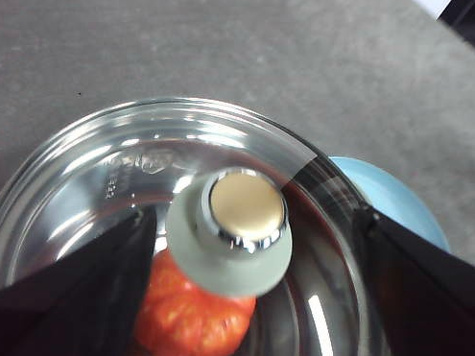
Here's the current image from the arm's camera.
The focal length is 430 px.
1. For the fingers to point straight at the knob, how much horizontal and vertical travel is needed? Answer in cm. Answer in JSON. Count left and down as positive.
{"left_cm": 1.0, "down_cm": 4.6}
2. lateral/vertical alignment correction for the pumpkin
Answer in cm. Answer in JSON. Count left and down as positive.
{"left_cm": 3.7, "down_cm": 12.5}
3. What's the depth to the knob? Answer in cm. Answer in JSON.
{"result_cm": 20.8}
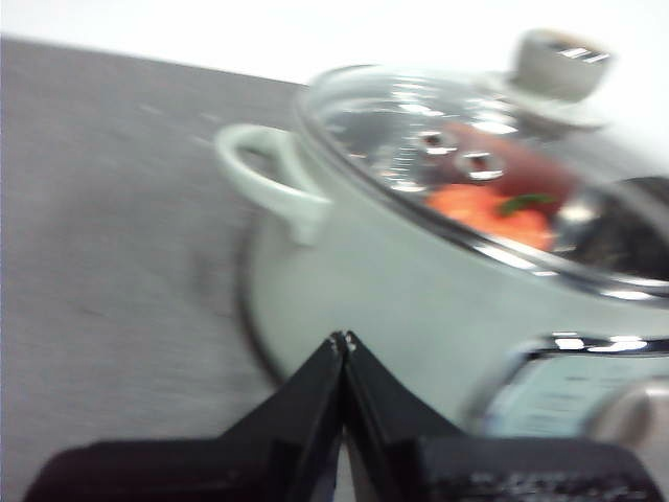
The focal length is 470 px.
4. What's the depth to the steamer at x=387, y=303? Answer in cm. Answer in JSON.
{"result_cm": 18.8}
